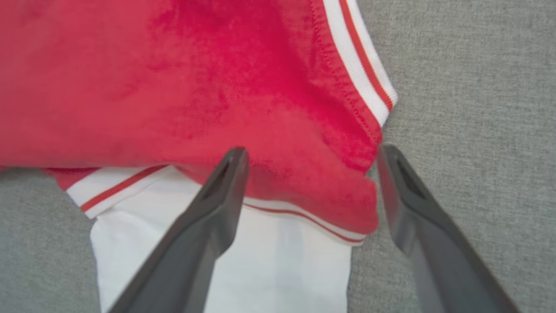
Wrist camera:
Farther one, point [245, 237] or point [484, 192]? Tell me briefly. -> Ranking point [245, 237] and point [484, 192] by depth, the farther comes out as point [245, 237].
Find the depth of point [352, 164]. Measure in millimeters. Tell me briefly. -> The z-distance from the camera to point [352, 164] is 132 mm.
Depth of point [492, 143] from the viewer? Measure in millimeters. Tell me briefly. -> From the lens, point [492, 143] is about 129 mm away.
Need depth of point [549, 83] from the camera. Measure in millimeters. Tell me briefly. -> Looking through the camera, point [549, 83] is about 127 mm away.
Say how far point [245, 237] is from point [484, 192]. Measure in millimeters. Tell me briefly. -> Straight-line distance, point [245, 237] to point [484, 192]: 102 mm.
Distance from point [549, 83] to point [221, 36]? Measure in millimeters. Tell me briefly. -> A straight line from point [221, 36] to point [549, 83] would be 146 mm long.
